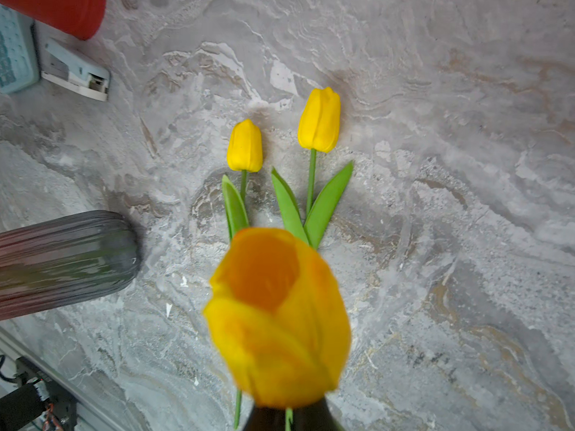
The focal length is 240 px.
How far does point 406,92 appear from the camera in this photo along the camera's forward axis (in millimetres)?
182

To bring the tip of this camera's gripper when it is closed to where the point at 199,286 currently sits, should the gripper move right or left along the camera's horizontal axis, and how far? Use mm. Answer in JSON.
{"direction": "left", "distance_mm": 108}

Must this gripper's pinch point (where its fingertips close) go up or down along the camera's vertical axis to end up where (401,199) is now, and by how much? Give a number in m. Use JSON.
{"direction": "up", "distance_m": 0.062}

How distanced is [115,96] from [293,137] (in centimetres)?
25.8

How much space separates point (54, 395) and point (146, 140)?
1.642 ft

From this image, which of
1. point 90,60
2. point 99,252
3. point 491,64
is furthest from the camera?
point 90,60

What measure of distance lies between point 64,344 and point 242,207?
479mm

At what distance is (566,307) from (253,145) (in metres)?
0.252

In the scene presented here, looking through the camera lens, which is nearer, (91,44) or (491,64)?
(491,64)

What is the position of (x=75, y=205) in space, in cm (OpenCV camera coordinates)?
(-33.2, -1.5, 38.2)

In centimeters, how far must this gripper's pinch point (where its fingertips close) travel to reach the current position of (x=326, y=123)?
14.6

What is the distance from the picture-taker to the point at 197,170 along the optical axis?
275mm

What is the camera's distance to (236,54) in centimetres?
23.8

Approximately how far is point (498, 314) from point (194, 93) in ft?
1.092

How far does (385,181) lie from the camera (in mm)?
195

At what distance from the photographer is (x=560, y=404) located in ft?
0.543

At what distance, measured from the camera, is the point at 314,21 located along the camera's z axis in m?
0.204

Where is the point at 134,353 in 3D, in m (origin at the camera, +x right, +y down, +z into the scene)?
(-0.224, 0.190, 0.360)

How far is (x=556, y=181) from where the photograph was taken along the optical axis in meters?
0.154

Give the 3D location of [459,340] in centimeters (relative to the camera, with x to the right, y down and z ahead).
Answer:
(13.4, 9.1, 18.6)

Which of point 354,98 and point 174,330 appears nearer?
point 354,98

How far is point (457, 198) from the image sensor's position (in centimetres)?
17.7

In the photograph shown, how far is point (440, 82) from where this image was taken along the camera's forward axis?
0.568 feet

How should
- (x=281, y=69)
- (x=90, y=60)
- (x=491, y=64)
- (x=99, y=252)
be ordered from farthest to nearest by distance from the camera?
(x=90, y=60), (x=99, y=252), (x=281, y=69), (x=491, y=64)

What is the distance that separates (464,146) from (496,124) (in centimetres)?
2.2

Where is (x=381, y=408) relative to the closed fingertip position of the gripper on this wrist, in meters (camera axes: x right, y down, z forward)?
(0.083, 0.112, 0.121)

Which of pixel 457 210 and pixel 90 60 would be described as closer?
pixel 457 210
